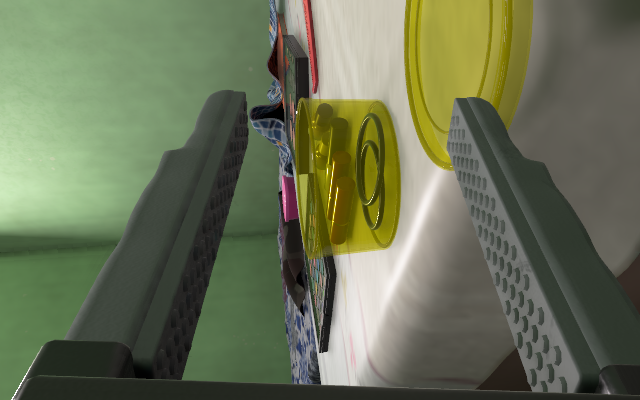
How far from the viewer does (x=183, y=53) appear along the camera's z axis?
239.2 cm

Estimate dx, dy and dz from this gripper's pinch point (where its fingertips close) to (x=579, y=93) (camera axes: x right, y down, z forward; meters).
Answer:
(0.099, -0.020, 0.063)

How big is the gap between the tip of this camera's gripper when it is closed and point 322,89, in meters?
0.519

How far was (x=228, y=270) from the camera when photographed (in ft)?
11.030

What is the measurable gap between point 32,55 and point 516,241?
8.508 feet

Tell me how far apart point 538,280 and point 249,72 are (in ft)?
8.269

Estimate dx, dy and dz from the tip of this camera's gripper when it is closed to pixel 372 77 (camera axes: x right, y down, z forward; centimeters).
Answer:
(3.1, -6.8, 25.0)

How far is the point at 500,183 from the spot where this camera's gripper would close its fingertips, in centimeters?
5.8

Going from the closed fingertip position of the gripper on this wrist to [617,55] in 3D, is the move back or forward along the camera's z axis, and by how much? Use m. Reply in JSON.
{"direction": "forward", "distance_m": 0.048}

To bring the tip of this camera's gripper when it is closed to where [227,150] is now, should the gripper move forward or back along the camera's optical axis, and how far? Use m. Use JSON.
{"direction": "back", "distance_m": 0.032}

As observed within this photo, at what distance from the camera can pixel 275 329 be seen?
3145 mm

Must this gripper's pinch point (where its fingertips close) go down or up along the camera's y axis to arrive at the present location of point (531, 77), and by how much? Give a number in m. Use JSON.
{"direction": "up", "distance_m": 0.025}

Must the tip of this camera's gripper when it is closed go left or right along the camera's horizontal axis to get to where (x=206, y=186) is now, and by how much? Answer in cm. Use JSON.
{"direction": "left", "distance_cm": 3.3}

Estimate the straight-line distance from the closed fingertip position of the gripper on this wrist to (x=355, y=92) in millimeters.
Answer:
329

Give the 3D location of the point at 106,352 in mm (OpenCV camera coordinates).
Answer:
(-29, 21, 76)

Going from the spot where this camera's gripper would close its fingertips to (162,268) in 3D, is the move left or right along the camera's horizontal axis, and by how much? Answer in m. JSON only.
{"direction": "left", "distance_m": 0.035}

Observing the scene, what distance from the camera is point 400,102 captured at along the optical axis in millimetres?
351

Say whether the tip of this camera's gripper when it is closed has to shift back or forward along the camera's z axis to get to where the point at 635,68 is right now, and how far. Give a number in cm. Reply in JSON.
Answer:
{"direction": "forward", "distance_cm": 5.4}

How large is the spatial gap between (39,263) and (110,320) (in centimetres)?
363.3

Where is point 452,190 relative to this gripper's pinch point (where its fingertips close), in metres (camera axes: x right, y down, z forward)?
(0.061, 0.019, 0.124)
